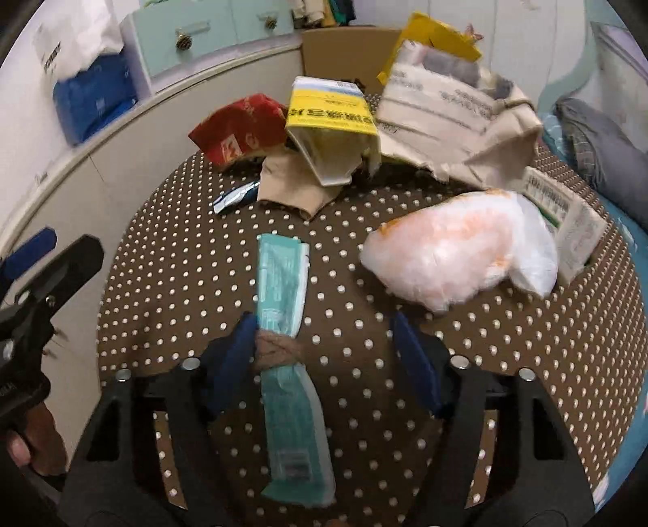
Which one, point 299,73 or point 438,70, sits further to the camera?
point 299,73

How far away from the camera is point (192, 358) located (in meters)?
0.075

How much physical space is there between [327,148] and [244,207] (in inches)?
3.35

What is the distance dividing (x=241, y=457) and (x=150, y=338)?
95mm

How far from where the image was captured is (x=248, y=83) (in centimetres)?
66.4

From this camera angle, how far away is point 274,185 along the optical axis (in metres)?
0.182

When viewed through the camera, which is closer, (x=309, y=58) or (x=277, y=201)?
(x=277, y=201)

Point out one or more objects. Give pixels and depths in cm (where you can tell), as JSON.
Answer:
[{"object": "torn paper bag", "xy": [454, 118], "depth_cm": 15.3}, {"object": "yellow box", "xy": [328, 122], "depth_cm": 13.6}, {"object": "red packet", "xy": [239, 126], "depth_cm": 18.1}, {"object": "long teal wrapper", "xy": [284, 284], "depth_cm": 13.6}, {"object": "white box", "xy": [567, 219]}, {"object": "small blue wrapper", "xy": [237, 197], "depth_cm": 18.7}]

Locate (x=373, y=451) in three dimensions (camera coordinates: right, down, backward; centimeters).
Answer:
(2.2, 9.1, -8.4)

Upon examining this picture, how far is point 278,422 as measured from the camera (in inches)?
3.42

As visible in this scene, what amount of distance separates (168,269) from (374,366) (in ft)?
0.513

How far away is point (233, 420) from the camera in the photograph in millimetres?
97

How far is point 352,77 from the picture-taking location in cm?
81.9

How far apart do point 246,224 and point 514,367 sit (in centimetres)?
20.4

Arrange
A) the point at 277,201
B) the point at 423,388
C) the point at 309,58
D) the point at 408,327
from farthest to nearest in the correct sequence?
the point at 309,58, the point at 277,201, the point at 408,327, the point at 423,388

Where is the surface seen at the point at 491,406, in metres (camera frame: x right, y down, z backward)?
(0.056, 0.053, -0.058)

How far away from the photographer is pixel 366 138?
0.146 metres

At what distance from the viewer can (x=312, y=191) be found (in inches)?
6.86
